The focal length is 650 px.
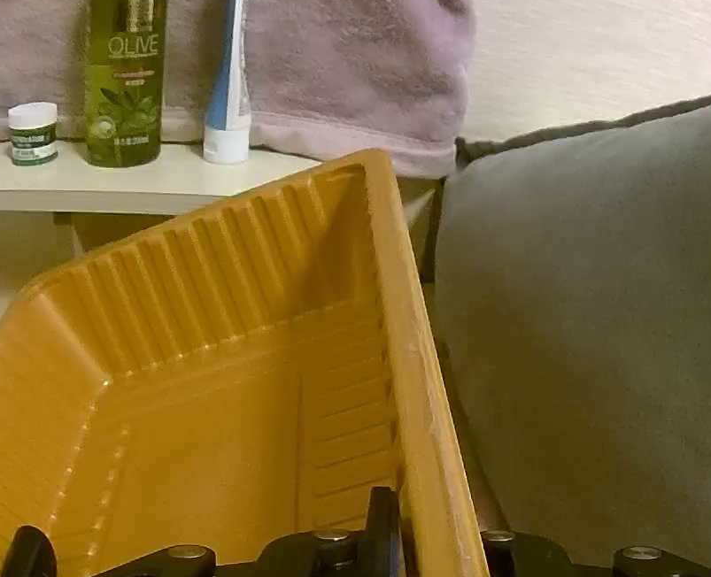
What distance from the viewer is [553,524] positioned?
0.245 metres

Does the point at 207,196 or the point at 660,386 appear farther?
the point at 207,196

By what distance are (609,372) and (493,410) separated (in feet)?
0.258

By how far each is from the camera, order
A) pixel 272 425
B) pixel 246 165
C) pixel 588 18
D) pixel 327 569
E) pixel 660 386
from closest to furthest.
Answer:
pixel 327 569 < pixel 660 386 < pixel 272 425 < pixel 246 165 < pixel 588 18

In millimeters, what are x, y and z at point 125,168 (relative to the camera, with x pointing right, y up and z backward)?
(-135, 71, -367)

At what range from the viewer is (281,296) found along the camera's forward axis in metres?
0.332

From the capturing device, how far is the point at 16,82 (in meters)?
0.376

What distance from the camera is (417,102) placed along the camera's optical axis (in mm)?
406

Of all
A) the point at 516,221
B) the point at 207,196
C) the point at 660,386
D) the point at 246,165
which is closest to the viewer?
the point at 660,386

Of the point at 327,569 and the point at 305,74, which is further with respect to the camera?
the point at 305,74

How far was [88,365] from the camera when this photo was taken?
338 millimetres

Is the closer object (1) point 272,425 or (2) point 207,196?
(1) point 272,425

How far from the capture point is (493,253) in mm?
320

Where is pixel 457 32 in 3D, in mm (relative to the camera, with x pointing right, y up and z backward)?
(61, 162, -390)

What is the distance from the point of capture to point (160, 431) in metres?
0.285

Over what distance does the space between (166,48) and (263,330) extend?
0.188 meters

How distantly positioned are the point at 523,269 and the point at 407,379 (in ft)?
0.549

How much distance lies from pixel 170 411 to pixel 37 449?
68 mm

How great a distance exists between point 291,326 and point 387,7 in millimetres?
200

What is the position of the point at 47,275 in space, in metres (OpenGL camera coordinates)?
(-0.168, 0.009, -0.333)

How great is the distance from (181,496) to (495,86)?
35.7cm

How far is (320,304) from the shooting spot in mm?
332

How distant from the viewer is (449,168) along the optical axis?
43.0 cm
